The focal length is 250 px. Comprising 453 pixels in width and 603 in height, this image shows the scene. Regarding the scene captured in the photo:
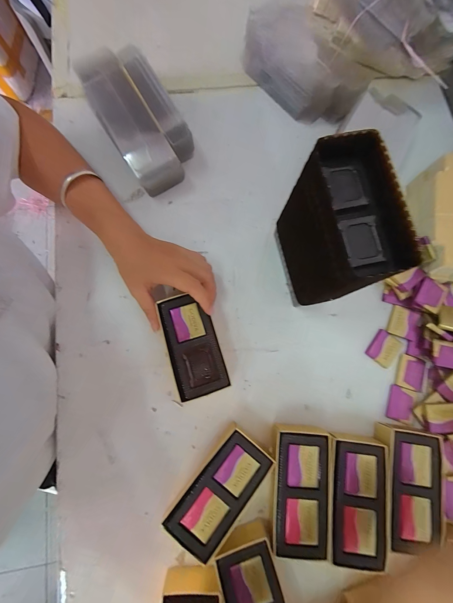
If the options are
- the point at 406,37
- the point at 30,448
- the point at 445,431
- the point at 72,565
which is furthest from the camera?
the point at 406,37

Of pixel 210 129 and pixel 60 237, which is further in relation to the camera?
pixel 210 129

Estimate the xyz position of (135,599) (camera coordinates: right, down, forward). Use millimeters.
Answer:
(-91, 300, 249)

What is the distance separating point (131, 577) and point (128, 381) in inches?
7.55

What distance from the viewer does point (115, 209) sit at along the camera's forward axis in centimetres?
29.8

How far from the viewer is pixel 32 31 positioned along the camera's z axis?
822 mm

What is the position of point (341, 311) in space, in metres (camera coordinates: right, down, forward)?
(0.150, 0.013, 0.323)

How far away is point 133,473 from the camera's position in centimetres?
27.4

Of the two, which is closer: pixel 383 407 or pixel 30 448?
pixel 30 448

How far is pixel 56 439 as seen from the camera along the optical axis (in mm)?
273

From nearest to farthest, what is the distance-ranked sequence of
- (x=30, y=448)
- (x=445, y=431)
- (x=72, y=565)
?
(x=30, y=448) < (x=72, y=565) < (x=445, y=431)

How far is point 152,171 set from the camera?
0.304 m

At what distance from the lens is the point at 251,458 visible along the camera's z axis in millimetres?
257

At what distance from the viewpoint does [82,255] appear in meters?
0.325

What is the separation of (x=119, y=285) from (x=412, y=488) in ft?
1.310

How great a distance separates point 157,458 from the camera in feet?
0.915

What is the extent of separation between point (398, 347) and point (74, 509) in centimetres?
41.8

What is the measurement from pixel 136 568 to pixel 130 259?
32.4 centimetres

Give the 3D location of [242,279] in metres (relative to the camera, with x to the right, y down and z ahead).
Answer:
(0.022, -0.029, 0.329)

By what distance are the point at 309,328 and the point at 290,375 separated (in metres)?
0.064

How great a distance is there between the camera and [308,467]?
0.842 feet

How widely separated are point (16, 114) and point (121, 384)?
32.4 centimetres

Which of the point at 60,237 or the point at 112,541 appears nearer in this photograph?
the point at 112,541
